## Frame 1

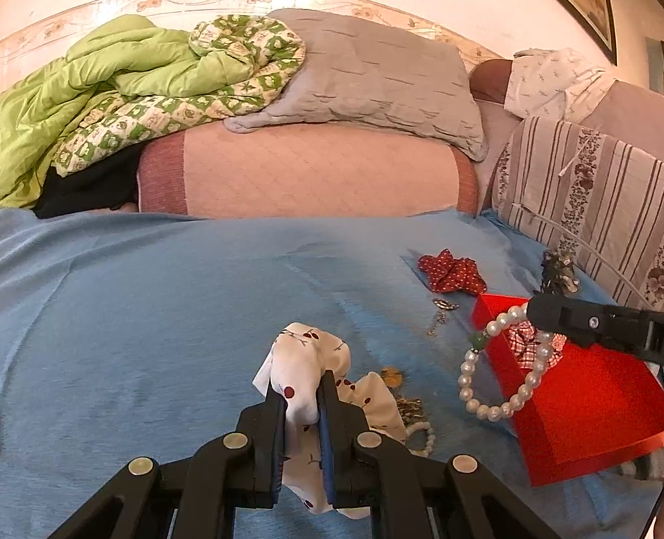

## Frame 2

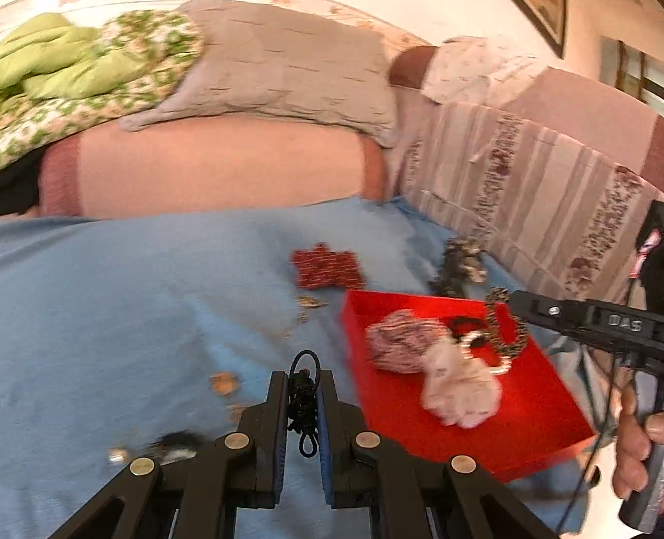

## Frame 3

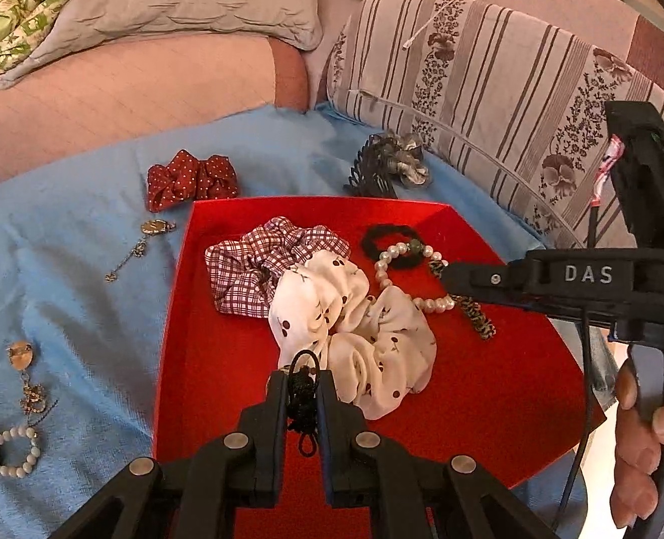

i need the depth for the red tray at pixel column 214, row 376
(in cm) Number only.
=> 14.8
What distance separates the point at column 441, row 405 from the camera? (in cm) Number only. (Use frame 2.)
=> 23.2
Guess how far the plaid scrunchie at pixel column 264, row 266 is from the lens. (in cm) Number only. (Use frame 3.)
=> 18.7
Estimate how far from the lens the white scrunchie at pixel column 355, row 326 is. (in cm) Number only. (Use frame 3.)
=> 15.6
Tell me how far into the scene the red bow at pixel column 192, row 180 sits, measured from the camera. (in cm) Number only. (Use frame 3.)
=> 25.3
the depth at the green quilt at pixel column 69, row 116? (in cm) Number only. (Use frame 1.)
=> 39.5
